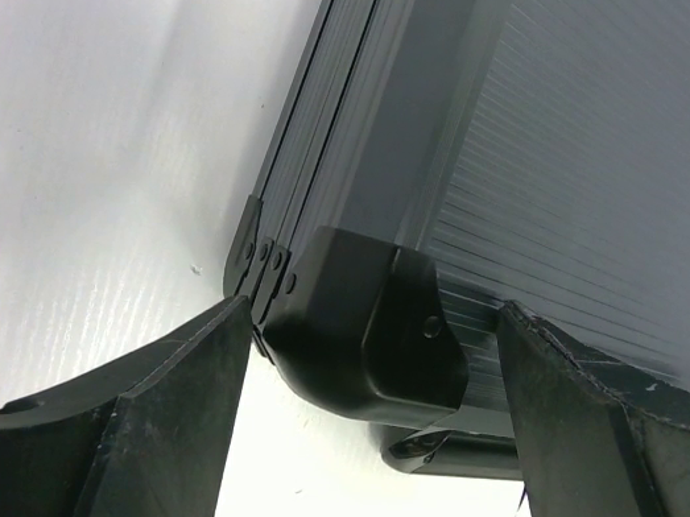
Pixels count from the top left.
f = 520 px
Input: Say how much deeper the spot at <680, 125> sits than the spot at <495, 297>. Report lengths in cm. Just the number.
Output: 2.3
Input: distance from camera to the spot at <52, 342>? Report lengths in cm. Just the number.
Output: 18.5
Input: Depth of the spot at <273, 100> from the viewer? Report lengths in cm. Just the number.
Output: 20.3
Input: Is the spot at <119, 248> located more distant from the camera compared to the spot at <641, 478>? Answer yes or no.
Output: yes
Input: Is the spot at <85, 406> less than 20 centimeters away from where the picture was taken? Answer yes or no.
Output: yes
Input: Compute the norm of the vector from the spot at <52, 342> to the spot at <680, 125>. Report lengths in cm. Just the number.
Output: 22.9
